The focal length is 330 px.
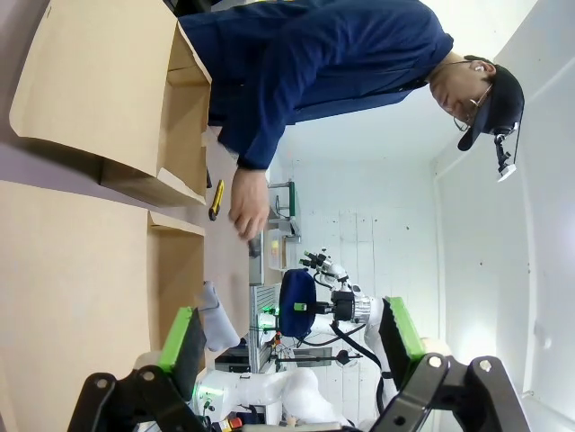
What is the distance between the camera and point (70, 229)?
0.788 ft

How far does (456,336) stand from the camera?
293.5 cm

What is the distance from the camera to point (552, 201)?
5.362 feet

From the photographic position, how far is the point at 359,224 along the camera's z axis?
375.4cm

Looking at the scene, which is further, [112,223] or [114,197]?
[114,197]

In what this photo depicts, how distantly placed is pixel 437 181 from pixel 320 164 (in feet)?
4.825

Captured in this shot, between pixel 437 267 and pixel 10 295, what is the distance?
3944mm

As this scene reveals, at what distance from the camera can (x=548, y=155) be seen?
1.650 meters

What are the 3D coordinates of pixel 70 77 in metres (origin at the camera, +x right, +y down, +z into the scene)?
(-0.193, -0.127, 0.224)

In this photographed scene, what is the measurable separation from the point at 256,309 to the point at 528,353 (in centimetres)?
197.7

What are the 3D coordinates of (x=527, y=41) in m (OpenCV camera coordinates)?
(1.765, -1.312, 1.649)

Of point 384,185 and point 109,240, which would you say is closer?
point 109,240

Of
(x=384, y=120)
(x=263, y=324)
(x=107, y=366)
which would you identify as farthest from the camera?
(x=384, y=120)

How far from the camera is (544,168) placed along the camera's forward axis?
171.2 cm

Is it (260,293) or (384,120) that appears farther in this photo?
(384,120)

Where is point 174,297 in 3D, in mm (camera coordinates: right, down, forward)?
(-189, 128, 514)

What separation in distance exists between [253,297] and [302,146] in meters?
2.182

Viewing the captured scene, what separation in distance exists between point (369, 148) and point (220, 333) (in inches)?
132.58

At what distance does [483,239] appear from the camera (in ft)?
8.470

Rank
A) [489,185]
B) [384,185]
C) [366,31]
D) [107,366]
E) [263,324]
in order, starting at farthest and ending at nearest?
[384,185] → [489,185] → [263,324] → [366,31] → [107,366]

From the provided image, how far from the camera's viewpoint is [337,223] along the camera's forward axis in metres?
3.774

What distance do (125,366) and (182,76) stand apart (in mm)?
474

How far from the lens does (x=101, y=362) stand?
0.256 m
